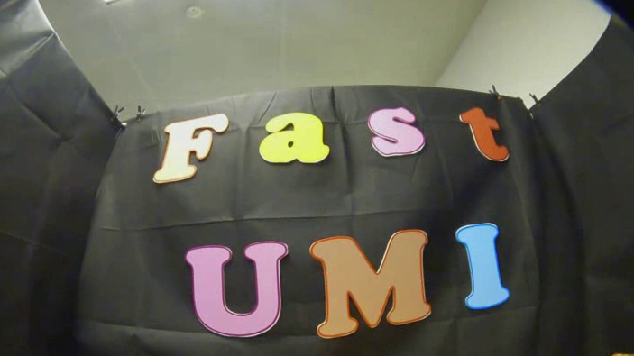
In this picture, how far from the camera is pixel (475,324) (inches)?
Maybe 23.1 in.
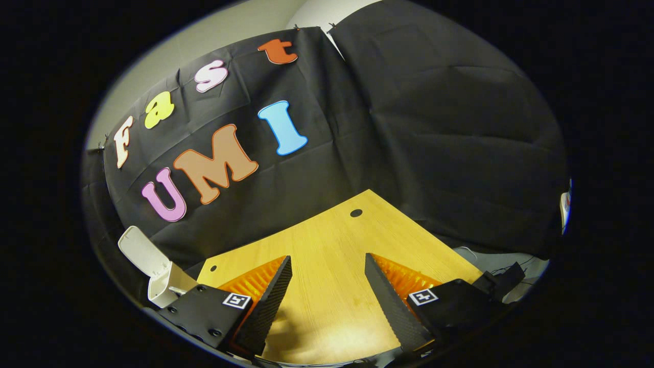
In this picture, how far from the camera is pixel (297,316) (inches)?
Maybe 13.9 in.
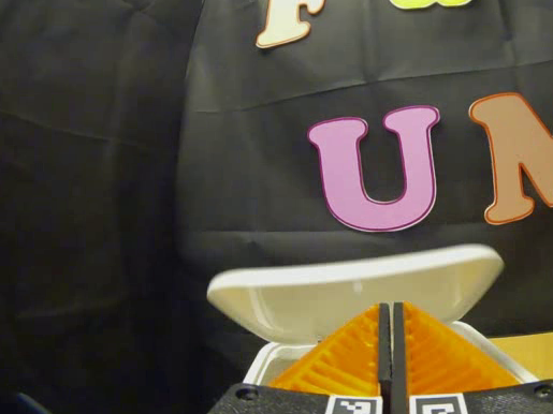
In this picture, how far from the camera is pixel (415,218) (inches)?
Maybe 26.0 in.
